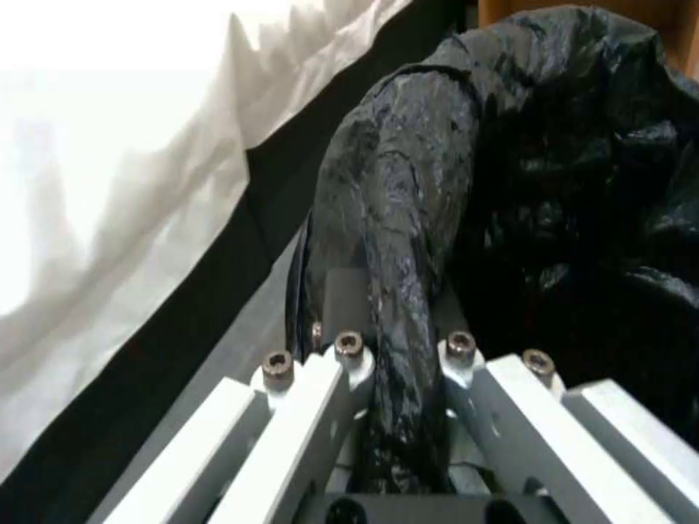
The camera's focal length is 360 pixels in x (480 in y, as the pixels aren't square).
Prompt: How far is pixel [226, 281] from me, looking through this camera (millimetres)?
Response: 389mm

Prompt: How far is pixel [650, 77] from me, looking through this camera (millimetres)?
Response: 143mm

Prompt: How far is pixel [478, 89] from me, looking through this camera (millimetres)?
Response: 130mm

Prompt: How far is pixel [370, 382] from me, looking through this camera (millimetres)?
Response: 92mm

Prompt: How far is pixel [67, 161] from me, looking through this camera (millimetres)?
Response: 191mm

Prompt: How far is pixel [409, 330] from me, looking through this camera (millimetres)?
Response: 91mm

